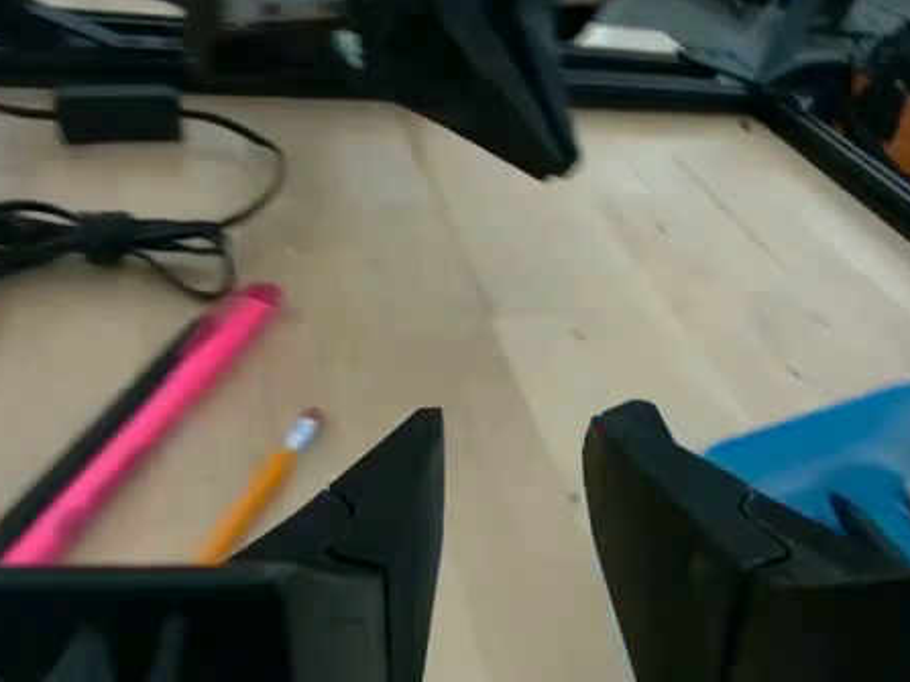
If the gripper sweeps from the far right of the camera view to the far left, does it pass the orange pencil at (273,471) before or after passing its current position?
After.

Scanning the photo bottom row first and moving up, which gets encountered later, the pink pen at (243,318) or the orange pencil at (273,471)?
The pink pen.

